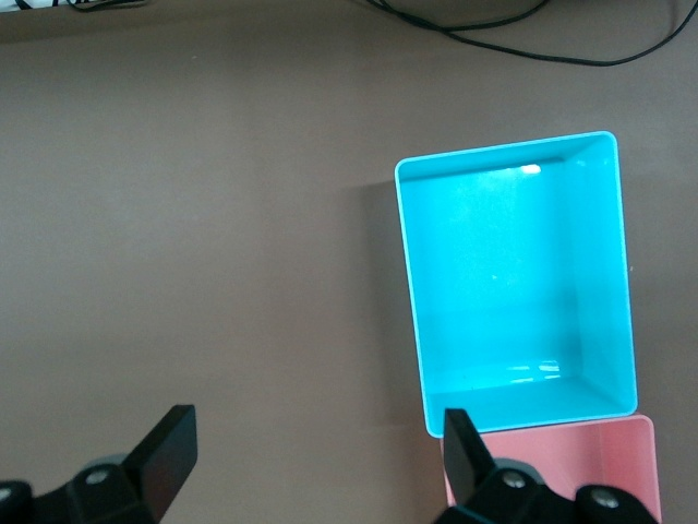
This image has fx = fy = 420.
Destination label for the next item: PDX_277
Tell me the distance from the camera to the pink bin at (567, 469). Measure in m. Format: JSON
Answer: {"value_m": 0.587}
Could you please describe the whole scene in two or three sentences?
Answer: Two rectangular plastic containers, one bright blue and one pink, sit on a plain grey-brown surface at the right of the view. Black gripper fingers reach in from the bottom edge, one of them in front of the pink container. Dark cables run along the top of the picture.
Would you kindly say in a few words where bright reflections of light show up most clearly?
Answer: On the blue container's inside
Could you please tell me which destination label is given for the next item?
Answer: PDX_277
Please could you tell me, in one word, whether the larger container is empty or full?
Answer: Empty
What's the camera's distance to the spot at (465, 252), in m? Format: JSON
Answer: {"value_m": 0.564}
